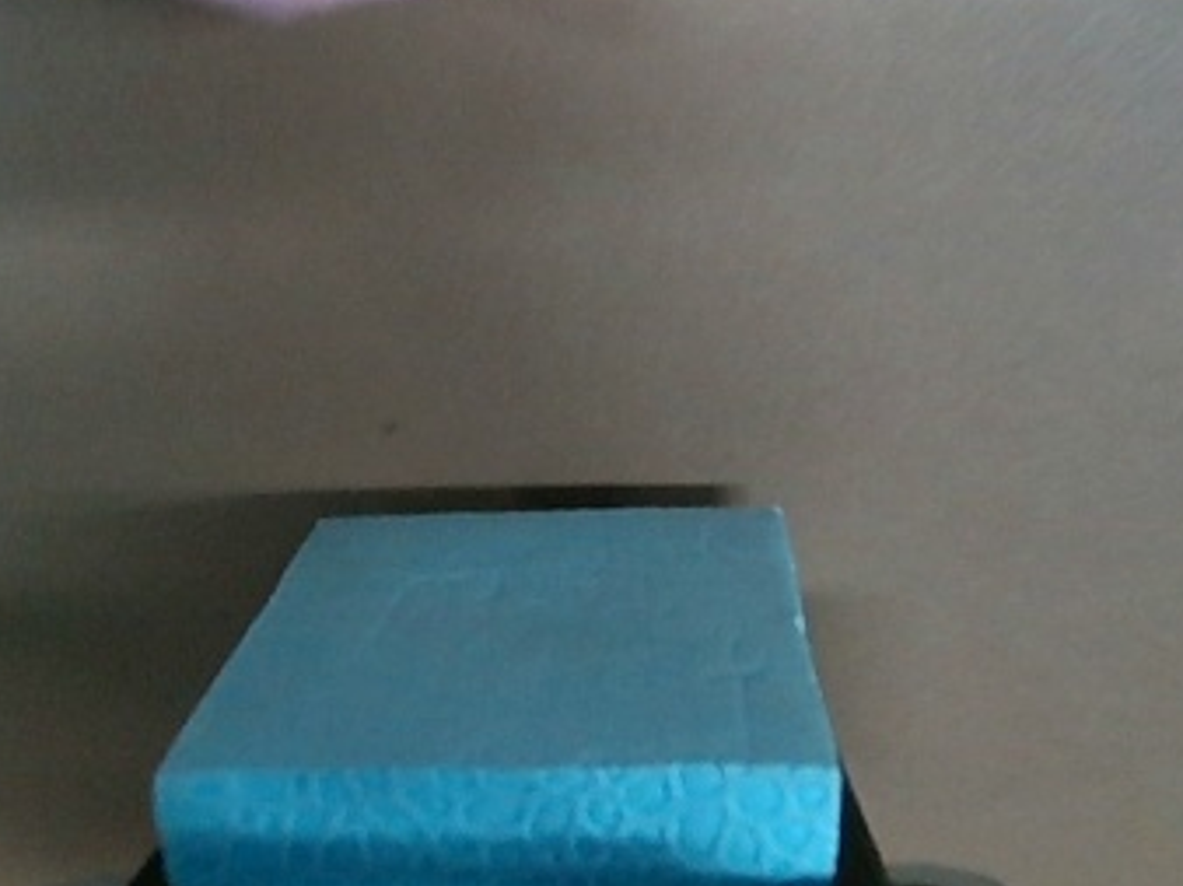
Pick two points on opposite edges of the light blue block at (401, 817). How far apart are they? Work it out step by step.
Physical span ~ 5.8 cm
Edge pixels: (159, 817), (838, 817)
Apparent span = 838 - 159 = 679 px
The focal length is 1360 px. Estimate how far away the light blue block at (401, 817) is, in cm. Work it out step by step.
Distance = focal length * physical span / apparent span = 1360 * 5.8 / 679 = 11.6 cm
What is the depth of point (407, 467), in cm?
18.4
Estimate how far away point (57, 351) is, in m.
0.183
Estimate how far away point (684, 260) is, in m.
0.175
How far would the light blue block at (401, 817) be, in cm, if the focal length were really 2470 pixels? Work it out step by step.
Distance = focal length * physical span / apparent span = 2470 * 5.8 / 679 = 21.1 cm
